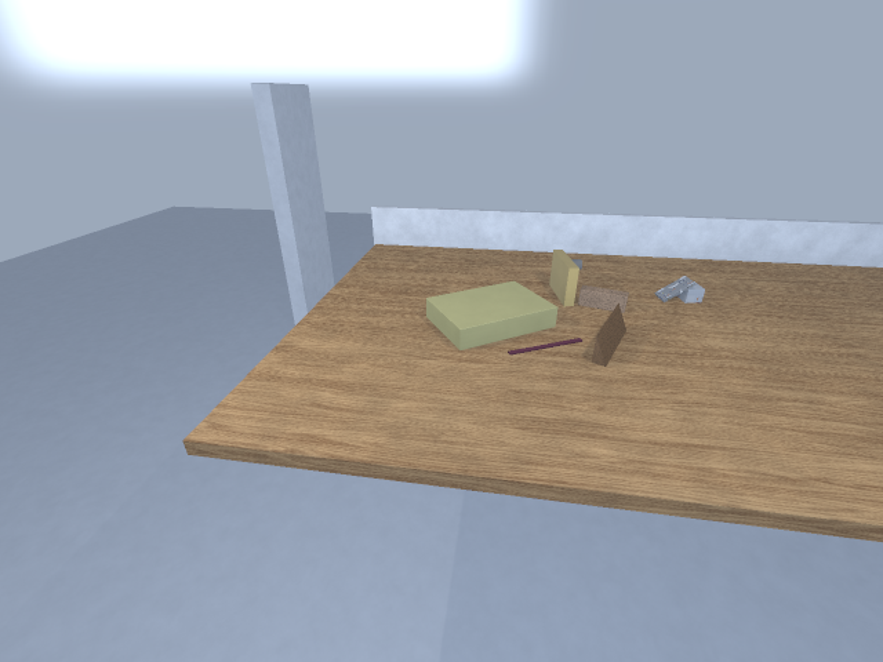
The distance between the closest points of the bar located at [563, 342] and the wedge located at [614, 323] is 0.036 meters.
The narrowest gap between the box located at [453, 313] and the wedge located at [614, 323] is 0.100 meters.
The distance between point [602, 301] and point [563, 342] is 0.194 meters.
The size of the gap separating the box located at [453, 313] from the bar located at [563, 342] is 0.043 meters.
